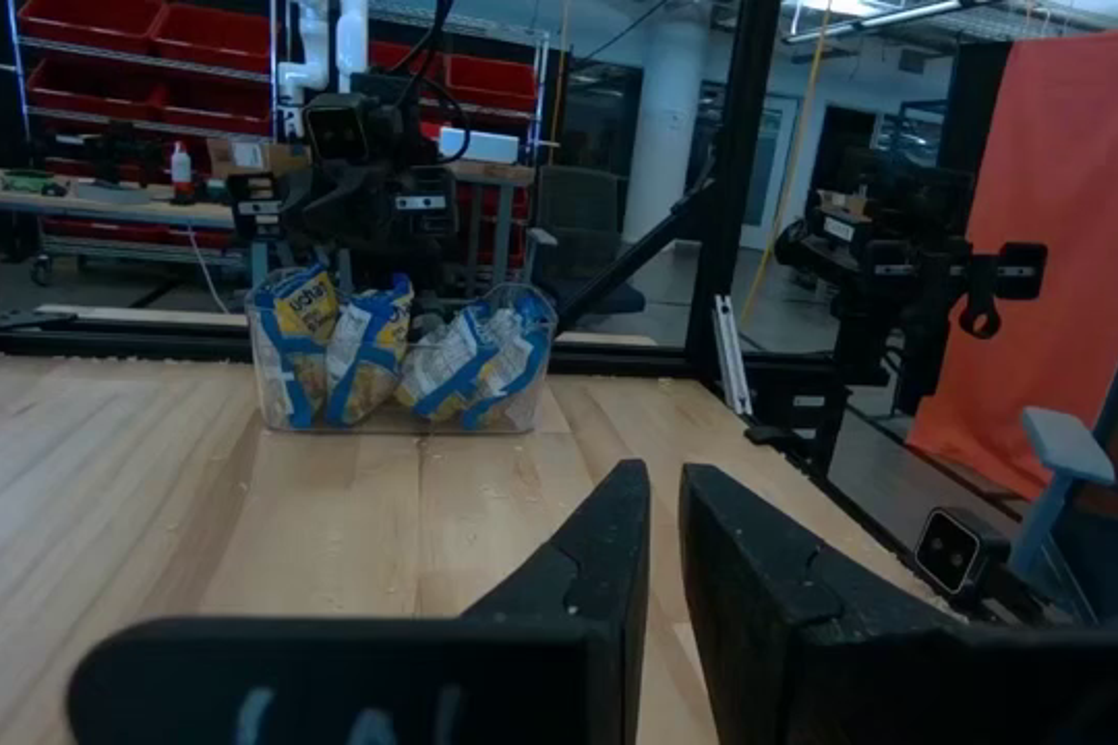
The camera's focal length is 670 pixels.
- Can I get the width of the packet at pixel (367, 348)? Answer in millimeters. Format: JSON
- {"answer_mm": 59}
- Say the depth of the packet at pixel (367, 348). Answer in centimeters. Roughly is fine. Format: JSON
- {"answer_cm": 54}
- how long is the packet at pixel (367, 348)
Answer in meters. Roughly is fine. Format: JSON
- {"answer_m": 0.11}
